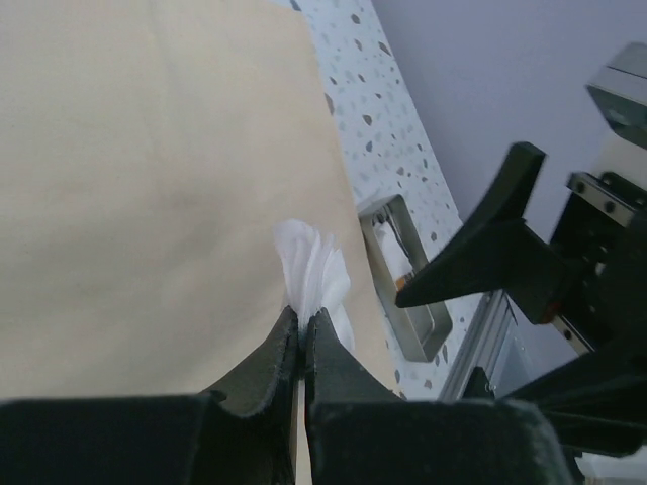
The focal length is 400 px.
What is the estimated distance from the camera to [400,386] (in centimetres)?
47.3

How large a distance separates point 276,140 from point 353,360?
32.1cm

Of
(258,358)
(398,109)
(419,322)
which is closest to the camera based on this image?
(258,358)

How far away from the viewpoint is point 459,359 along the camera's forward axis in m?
0.590

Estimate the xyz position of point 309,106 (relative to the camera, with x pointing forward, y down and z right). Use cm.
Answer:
(42.3, -15.0, -2.2)

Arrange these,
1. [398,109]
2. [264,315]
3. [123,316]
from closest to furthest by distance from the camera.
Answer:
1. [123,316]
2. [264,315]
3. [398,109]

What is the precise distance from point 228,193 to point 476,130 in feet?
1.493

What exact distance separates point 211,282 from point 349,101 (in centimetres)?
30.5

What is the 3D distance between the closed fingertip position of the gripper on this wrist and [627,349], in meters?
0.130

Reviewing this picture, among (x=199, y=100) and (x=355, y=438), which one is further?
(x=199, y=100)

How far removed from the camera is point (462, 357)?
0.599 metres

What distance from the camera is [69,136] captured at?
24.9 cm

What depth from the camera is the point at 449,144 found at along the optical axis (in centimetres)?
65.6

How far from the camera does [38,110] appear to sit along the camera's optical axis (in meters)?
0.239

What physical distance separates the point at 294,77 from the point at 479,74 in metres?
0.321

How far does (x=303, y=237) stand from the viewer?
153 millimetres

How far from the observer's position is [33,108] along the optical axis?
0.237 m

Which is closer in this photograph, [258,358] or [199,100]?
[258,358]

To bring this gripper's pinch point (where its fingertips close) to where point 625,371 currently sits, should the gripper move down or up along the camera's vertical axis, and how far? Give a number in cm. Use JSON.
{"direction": "down", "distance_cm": 2.6}

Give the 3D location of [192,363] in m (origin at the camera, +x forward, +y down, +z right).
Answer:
(0.285, 0.085, -0.100)

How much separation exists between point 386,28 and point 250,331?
1.688ft

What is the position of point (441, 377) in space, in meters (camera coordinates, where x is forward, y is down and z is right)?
(0.545, 0.183, 0.154)

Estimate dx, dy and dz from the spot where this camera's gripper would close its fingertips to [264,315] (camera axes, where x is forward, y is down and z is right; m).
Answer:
(0.190, 0.036, -0.048)

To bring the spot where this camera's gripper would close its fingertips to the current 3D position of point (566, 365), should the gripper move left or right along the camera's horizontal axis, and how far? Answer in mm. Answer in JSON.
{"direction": "right", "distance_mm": 112}

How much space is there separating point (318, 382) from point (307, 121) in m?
0.375

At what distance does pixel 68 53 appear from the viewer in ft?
0.841

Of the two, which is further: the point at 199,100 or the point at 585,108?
the point at 585,108
